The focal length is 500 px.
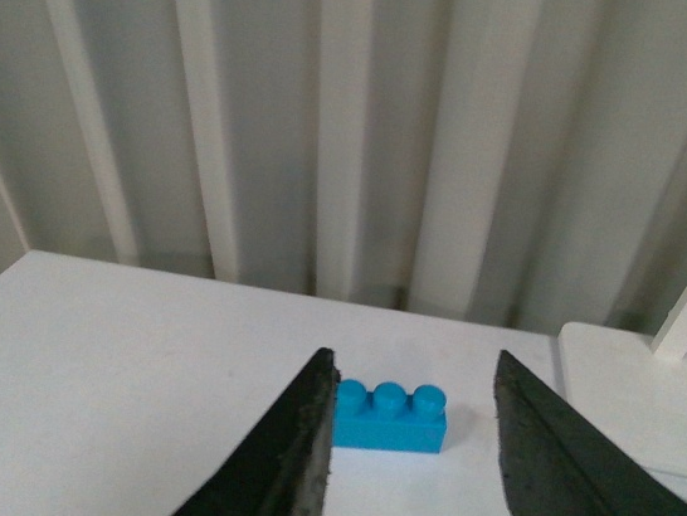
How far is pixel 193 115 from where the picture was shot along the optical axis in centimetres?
55.8

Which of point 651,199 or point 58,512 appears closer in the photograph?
point 58,512

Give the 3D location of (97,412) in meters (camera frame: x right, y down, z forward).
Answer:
(-0.225, 0.141, 0.462)

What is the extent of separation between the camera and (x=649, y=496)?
61mm

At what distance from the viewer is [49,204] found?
0.701m

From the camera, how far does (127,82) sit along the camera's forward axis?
56.8 cm

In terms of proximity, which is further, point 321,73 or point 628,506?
point 321,73

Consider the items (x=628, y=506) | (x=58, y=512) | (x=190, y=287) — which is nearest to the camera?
(x=628, y=506)

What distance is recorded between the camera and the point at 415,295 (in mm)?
638

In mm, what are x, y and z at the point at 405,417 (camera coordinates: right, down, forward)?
(51, 131, 408)

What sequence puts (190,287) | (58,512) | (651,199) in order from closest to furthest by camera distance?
(58,512)
(651,199)
(190,287)

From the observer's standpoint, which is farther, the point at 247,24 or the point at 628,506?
the point at 247,24

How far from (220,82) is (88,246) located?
1.164 ft

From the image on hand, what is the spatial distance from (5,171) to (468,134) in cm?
57.8

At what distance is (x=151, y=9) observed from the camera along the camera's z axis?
0.524 metres

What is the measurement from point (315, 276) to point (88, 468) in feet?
1.135

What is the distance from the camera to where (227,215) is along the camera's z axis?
1.983 ft

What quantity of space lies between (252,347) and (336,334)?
94 millimetres

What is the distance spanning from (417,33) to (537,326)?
0.382 meters

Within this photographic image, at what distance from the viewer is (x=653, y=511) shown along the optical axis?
0.193 ft

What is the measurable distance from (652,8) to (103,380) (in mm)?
611

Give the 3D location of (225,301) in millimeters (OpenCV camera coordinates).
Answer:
(-140, 52, 605)

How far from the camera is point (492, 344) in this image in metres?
0.563
